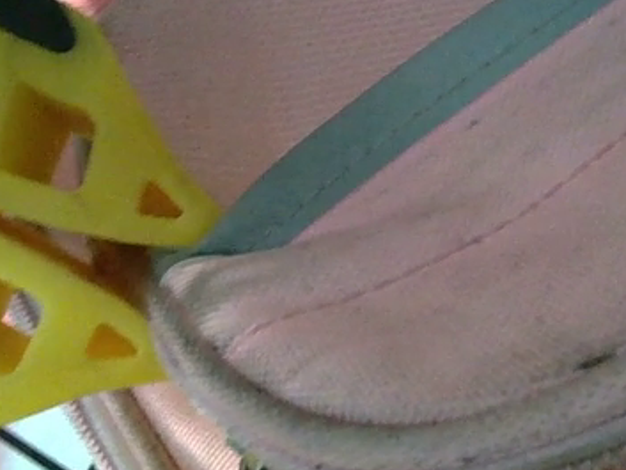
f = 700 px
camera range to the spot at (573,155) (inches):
3
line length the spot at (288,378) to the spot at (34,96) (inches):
2
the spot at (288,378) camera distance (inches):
3
